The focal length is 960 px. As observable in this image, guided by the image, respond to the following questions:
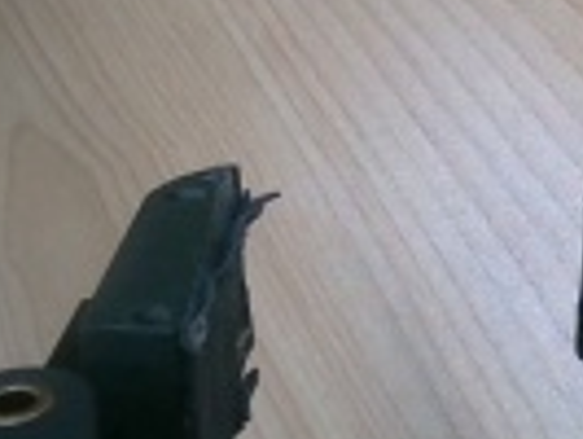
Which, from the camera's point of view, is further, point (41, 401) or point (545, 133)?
point (545, 133)

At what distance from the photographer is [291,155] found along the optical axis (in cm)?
19.8

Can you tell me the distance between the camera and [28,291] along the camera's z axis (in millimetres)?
196

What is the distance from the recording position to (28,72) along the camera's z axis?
0.736ft

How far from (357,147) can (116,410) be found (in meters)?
0.129

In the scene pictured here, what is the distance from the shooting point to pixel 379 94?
0.201 metres

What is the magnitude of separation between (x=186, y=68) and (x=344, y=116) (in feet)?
0.131

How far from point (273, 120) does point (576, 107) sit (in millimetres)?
63

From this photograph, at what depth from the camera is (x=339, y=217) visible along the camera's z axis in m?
0.189

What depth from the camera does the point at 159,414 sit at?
0.239ft

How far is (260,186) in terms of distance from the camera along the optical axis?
196 millimetres

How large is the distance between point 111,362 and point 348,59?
0.144 meters

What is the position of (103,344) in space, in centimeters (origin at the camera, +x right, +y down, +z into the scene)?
(-1.4, 0.9, 7.2)

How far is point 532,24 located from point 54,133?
107 mm

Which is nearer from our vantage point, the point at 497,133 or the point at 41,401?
the point at 41,401

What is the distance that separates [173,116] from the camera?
209 millimetres

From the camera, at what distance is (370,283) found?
0.180m

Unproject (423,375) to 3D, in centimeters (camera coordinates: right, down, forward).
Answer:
(2.4, 2.8, 17.0)

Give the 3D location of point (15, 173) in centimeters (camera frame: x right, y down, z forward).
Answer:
(-6.0, -1.0, 21.1)

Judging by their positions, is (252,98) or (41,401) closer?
(41,401)
